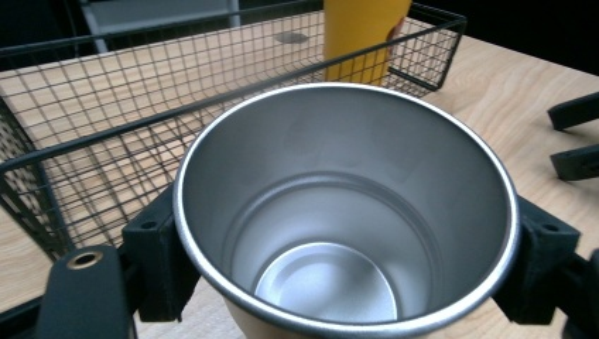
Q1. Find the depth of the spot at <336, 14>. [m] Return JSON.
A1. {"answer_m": 0.260}

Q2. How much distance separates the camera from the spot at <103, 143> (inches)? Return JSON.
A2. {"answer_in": 9.8}

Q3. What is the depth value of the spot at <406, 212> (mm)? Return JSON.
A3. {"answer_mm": 97}

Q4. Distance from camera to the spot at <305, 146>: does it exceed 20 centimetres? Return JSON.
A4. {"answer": false}

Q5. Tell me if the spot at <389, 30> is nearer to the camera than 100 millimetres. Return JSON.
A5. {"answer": false}

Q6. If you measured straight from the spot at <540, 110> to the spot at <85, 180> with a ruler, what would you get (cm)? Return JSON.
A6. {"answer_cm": 43.3}

